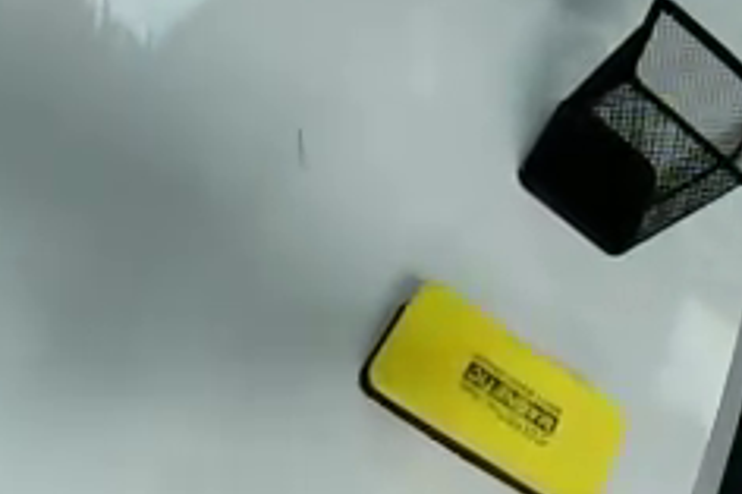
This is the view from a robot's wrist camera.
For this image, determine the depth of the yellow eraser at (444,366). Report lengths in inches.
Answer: 10.3 in
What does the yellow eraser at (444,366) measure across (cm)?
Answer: 5.1 cm
